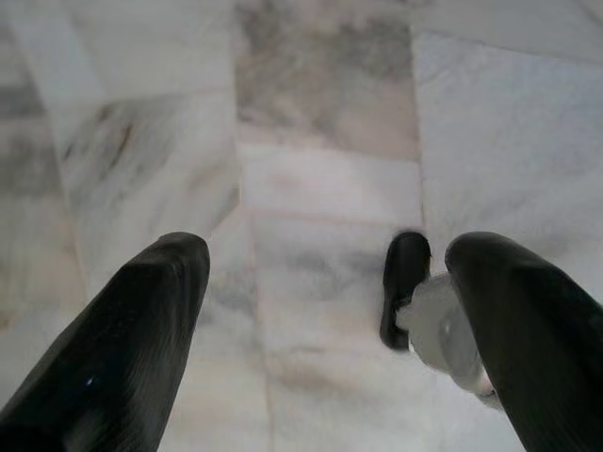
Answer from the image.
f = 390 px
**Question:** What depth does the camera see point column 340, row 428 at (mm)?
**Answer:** Approximately 626 mm

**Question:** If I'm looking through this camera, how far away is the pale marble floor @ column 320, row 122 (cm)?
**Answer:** Approximately 64.6 cm

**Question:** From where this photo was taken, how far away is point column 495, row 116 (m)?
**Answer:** Approximately 0.635 m

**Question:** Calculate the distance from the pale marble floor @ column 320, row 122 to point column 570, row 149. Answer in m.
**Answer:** Approximately 0.416 m

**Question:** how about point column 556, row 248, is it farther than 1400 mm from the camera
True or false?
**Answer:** False

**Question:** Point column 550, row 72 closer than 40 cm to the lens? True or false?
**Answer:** False

